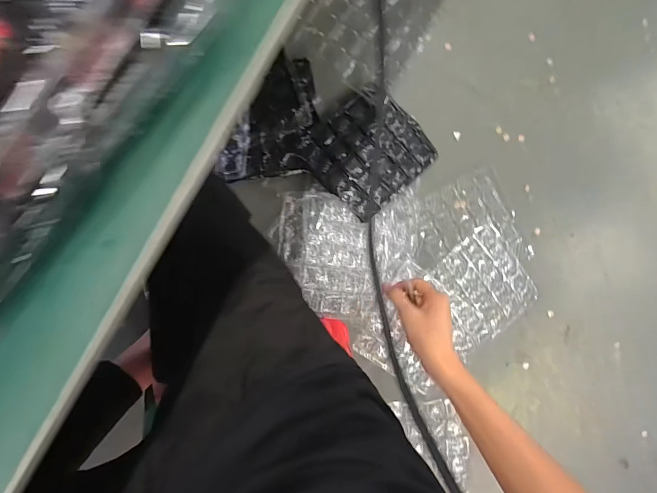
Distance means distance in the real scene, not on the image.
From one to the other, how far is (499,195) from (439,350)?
26.05 inches

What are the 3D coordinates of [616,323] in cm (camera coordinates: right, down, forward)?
(80.2, 21.3, 105.7)

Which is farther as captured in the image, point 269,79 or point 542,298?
point 542,298

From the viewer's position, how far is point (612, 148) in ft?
3.353

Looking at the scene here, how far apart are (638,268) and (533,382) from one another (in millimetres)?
475

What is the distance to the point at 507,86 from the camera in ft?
3.297

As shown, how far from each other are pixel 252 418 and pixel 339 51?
85.0 cm

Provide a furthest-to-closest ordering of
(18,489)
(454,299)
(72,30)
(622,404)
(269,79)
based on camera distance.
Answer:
(622,404), (454,299), (269,79), (18,489), (72,30)

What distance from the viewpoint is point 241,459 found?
35.2 cm

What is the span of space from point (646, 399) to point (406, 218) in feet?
2.907

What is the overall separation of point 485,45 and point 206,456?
119.0 centimetres

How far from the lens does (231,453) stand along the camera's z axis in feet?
1.171

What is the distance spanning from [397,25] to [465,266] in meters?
0.633

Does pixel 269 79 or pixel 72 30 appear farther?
pixel 269 79

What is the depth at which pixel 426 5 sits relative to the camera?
944 mm

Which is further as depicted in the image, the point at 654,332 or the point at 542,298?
the point at 654,332

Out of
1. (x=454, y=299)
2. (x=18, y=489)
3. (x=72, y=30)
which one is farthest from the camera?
(x=454, y=299)

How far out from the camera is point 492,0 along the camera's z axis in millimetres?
1050

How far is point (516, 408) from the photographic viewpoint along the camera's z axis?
985mm

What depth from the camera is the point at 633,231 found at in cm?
106.4

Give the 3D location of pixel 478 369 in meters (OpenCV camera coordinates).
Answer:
(0.383, 0.314, 0.960)

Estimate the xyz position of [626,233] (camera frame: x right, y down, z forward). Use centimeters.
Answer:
(83.4, -3.7, 106.0)

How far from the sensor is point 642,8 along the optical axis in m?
1.089
